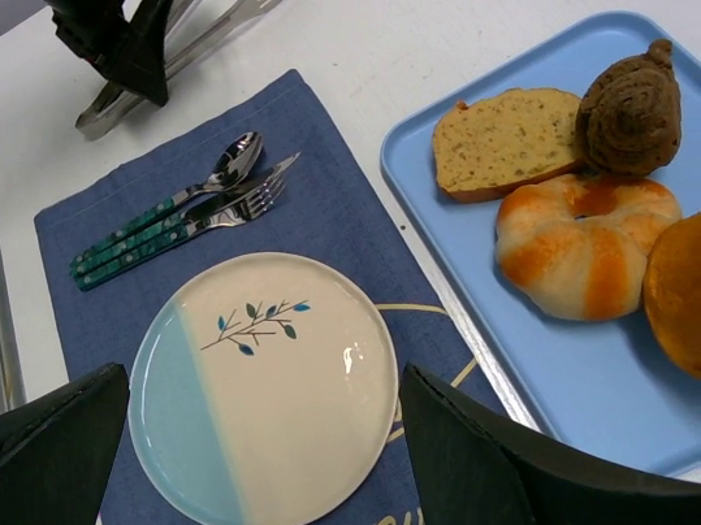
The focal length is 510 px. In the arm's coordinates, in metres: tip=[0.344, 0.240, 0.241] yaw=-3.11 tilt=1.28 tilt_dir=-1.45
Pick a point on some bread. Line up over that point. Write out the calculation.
Bread: at (500, 143)
Spot straight below the gripper: (362, 457)
Error right in the image ≈ 0.114 m
Error up in the image ≈ 0.215 m
Image right, in the arm's axes = (cos(yaw), sin(yaw)) = (cos(-3.11), sin(-3.11)) = (-1.000, -0.032)
Image up, in the arm's axes = (-sin(yaw), cos(yaw)) = (0.032, -1.000)
Move = error right × image right + error up × image up = 0.114 × (-1.000, -0.032) + 0.215 × (0.032, -1.000) = (-0.107, -0.219) m
Goal = tip + move = (0.344, 0.240) + (-0.107, -0.219) = (0.237, 0.021) m
Distance to move = √((-0.107)² + (-0.219)²) = 0.244 m
Already lined up (within 0.02 m)? 0.244 ≥ 0.02, so no
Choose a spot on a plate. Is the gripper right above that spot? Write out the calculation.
Plate: at (263, 402)
Spot straight below the gripper: (362, 457)
Error right in the image ≈ -0.071 m
Error up in the image ≈ 0.042 m
Image right, in the arm's axes = (cos(yaw), sin(yaw)) = (cos(-3.11), sin(-3.11)) = (-1.000, -0.032)
Image up, in the arm's axes = (-sin(yaw), cos(yaw)) = (0.032, -1.000)
Move = error right × image right + error up × image up = -0.071 × (-1.000, -0.032) + 0.042 × (0.032, -1.000) = (0.072, -0.040) m
Goal = tip + move = (0.344, 0.240) + (0.072, -0.040) = (0.416, 0.200) m
Distance to move = √(0.072² + (-0.040)²) = 0.082 m
Lined up (within 0.02 m)? 0.082 ≥ 0.02, so no
